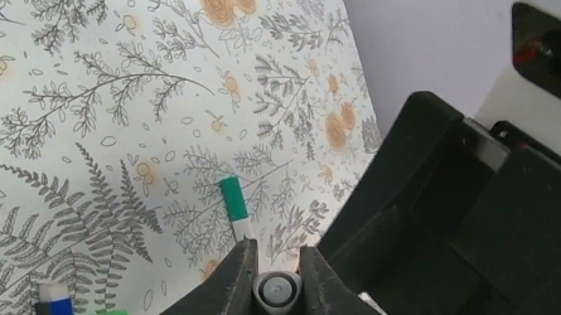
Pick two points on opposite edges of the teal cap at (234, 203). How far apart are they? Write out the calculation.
Real span: about 3.0 cm
Endpoints: (228, 178), (239, 220)
Apparent span = sqrt((239 - 228)^2 + (220 - 178)^2) = 43 px
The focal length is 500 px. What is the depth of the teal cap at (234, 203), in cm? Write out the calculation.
Depth = focal length * real span / apparent span = 500 * 3.0 / 43 = 34.9 cm
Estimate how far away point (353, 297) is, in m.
0.099
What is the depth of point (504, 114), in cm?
18.2
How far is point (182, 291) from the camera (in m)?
0.301
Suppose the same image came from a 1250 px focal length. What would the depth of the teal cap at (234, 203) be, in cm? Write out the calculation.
Depth = focal length * real span / apparent span = 1250 * 3.0 / 43 = 87.2 cm
